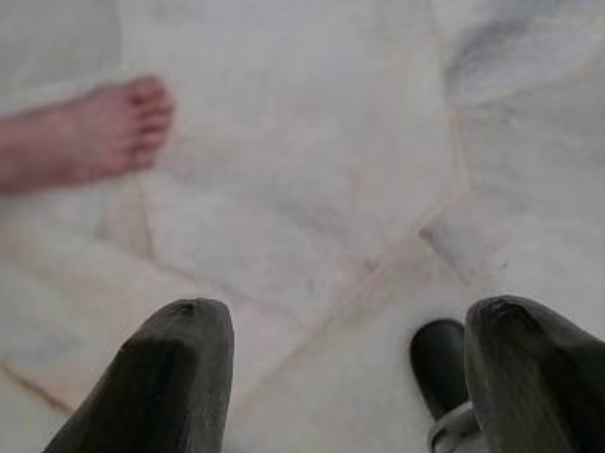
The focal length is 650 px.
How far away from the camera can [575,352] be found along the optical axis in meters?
0.075

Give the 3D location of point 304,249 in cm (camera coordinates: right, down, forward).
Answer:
(0.2, 2.5, 66.0)

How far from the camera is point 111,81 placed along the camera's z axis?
28.86 inches

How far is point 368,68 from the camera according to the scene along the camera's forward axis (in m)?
0.662

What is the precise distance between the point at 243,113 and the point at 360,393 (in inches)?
12.35

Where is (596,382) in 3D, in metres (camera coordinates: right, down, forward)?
(0.032, 0.017, 0.069)

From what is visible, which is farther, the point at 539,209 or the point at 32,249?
the point at 32,249

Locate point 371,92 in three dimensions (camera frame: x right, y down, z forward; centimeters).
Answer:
(6.9, -13.3, 65.9)

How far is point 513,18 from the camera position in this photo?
2.091 feet

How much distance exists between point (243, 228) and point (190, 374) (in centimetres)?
60.8

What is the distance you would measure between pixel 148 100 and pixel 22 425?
414mm

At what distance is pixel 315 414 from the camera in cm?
64.3

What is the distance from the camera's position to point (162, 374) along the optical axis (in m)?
0.070

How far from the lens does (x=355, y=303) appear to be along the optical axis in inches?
25.36

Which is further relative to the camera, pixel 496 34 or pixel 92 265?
pixel 92 265

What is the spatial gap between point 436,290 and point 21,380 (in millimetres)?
501

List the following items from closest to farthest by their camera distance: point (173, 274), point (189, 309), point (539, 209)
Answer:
point (189, 309) → point (539, 209) → point (173, 274)

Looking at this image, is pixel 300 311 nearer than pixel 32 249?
Yes

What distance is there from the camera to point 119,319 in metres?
0.710

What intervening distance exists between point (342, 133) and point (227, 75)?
0.142m

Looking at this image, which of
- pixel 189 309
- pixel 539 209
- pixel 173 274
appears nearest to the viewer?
pixel 189 309

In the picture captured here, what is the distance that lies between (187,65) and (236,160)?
120 mm

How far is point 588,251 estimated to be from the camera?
1.977ft
